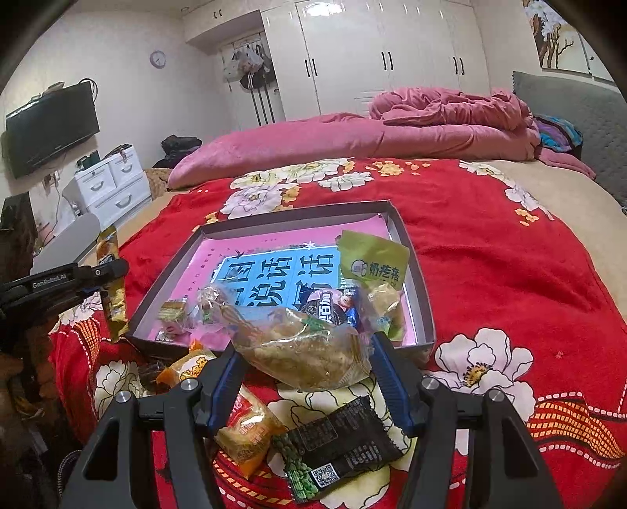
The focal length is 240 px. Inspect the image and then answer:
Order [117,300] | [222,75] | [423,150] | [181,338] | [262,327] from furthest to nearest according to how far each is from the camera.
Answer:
[222,75], [423,150], [181,338], [117,300], [262,327]

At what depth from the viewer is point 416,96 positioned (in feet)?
2.277

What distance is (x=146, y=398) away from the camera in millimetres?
65

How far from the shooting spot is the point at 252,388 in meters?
0.174

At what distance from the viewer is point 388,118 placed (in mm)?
585

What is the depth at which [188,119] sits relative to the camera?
6.694ft

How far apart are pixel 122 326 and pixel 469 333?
30.6 cm

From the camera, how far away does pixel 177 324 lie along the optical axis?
21.8cm

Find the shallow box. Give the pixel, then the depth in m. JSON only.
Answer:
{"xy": [408, 251], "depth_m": 0.215}

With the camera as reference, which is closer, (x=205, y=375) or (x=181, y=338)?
(x=205, y=375)

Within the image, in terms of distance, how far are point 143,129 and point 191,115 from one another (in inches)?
30.59

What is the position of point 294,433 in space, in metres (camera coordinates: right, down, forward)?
(-0.010, 0.102, 0.130)

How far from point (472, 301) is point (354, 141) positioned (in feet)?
1.876

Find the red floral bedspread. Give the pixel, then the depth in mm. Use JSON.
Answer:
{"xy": [490, 274], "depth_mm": 209}

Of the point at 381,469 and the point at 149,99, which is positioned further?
the point at 149,99

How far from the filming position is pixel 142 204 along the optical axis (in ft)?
4.427

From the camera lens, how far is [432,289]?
213 millimetres

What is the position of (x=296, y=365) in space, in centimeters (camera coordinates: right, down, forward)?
(-0.6, 4.1, 10.3)
